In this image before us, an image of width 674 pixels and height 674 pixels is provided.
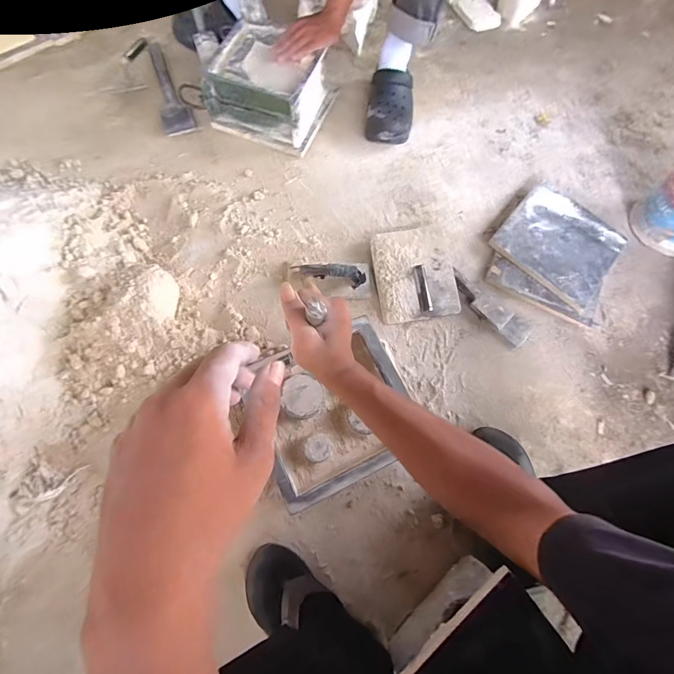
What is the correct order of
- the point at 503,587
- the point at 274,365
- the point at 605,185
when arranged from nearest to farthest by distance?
the point at 274,365 < the point at 503,587 < the point at 605,185

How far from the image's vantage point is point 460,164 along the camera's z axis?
91.3 cm

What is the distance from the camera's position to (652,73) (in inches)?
42.63

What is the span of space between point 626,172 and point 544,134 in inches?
8.97

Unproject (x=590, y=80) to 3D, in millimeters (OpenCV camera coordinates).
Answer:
(720, -727, 1048)

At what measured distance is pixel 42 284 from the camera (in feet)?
2.325

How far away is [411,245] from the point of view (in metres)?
0.811

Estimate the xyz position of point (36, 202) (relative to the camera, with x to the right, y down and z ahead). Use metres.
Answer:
(-0.615, -0.275, 0.756)

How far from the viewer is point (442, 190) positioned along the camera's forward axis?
878 mm

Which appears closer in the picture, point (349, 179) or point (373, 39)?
point (349, 179)

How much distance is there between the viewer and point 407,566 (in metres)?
0.644

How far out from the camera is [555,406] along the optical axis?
743 mm

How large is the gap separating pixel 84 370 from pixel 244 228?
1.402 feet

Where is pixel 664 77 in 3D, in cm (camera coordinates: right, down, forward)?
(96.4, -76.2, 108.6)

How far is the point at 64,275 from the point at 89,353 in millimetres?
167

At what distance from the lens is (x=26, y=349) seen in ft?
2.210

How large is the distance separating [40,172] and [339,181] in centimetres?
70.2

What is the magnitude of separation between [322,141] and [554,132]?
0.615 metres

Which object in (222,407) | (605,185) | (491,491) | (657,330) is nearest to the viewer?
(222,407)

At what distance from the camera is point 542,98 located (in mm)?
1003

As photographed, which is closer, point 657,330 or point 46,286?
point 46,286

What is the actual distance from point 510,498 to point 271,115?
2.868 ft
